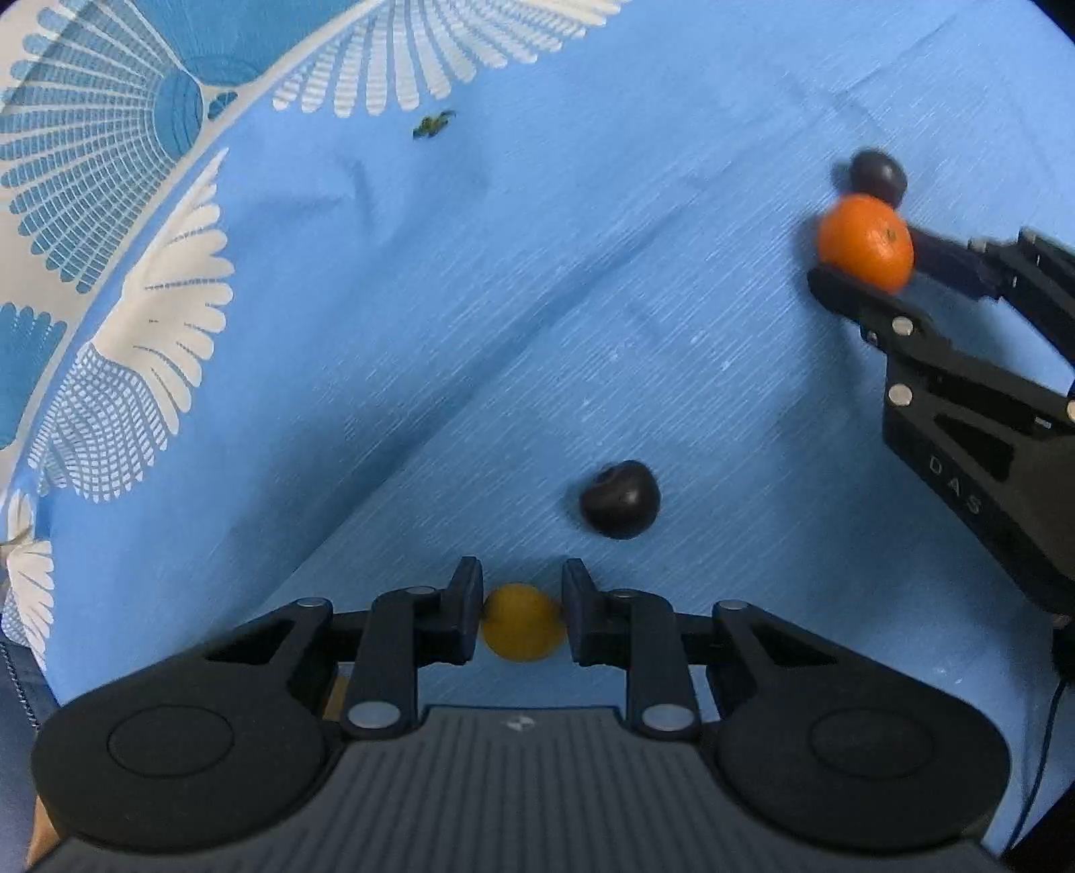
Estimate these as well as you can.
**in camera coordinates (x right, y down, z forward), what is the position of the dark plum? use cm.**
(2.9, 1.5, 14.7)

**Report the vector from the camera to the orange mandarin as three numbers in cm, with axes x right, y down, z forward.**
(11.7, -7.1, 13.0)

